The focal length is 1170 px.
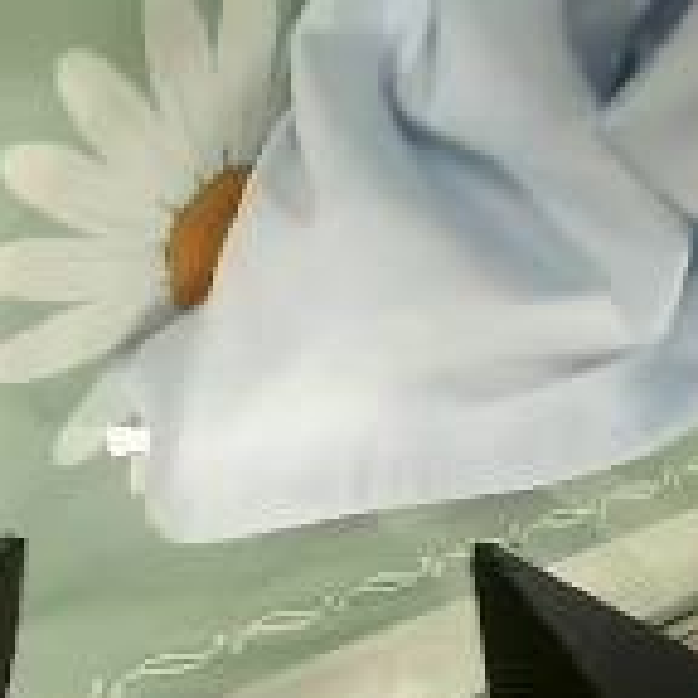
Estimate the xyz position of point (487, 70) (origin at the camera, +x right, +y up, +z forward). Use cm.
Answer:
(3.1, 6.2, 26.7)

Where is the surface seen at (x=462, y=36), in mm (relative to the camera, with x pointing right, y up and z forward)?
(25, 68, 259)

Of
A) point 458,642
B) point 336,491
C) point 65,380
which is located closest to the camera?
point 65,380

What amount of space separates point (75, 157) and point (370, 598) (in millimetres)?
165

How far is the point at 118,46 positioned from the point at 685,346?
212 mm

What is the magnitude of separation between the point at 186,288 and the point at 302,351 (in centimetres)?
3.3

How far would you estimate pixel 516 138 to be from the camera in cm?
28.1

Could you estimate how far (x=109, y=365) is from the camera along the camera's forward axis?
24.5 centimetres

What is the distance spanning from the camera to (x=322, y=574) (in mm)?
314

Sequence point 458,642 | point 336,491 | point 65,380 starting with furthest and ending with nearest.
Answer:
point 458,642 → point 336,491 → point 65,380

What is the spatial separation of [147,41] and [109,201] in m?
0.03

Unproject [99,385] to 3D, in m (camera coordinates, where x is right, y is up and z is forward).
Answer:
(-0.053, -0.008, 0.246)

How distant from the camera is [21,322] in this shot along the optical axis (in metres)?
0.23

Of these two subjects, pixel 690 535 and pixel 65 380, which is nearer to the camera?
pixel 65 380

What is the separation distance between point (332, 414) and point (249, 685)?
8.7cm

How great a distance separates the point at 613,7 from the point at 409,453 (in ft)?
0.39

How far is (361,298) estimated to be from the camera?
0.27 meters

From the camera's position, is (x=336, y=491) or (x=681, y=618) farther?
(x=681, y=618)

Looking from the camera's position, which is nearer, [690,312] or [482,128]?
[482,128]

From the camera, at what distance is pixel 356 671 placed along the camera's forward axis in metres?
0.34

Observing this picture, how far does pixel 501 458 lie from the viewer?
0.33 metres

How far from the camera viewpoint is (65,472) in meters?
0.25

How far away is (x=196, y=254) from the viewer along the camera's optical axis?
247mm
